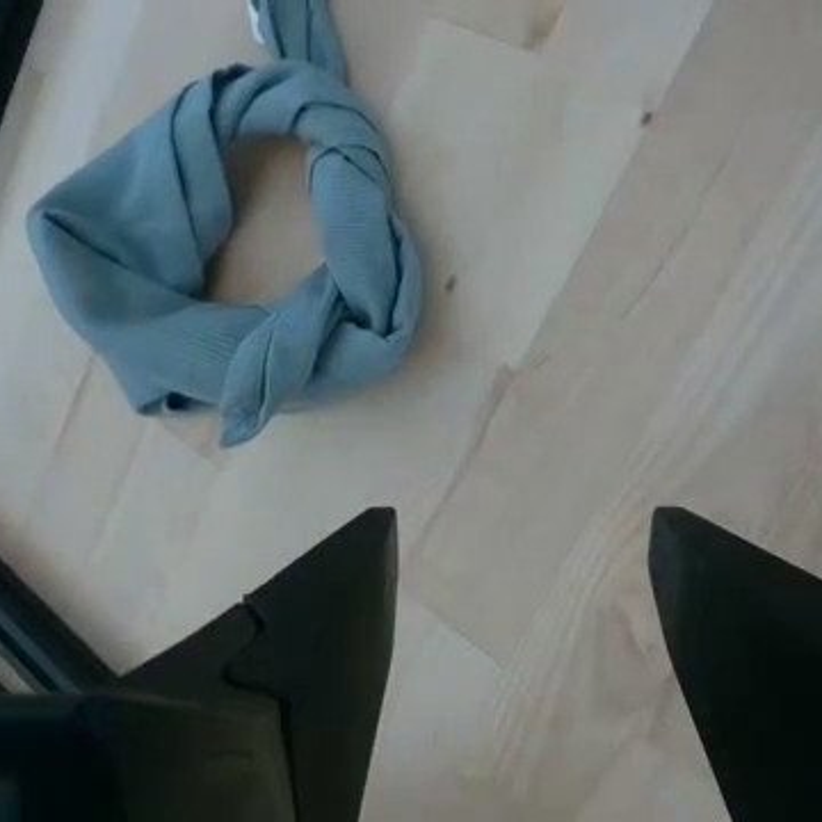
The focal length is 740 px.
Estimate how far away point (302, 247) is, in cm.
28.9
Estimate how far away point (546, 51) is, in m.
0.250
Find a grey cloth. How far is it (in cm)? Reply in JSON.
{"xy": [133, 220], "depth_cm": 29.1}
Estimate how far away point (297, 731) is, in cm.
6.2
